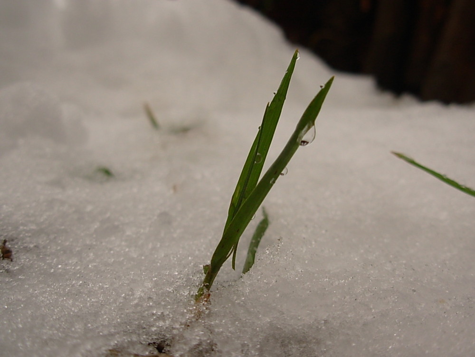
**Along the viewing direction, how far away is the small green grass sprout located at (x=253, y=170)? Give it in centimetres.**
Around 12.1 centimetres.

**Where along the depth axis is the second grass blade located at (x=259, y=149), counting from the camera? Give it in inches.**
I'd say 4.7 inches.

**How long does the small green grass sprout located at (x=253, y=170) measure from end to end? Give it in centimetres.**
It's about 6.1 centimetres long.

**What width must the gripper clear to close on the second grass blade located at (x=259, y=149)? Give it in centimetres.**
About 0.4 centimetres across.

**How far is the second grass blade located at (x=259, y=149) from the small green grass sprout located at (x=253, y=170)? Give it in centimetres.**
About 0.5 centimetres.

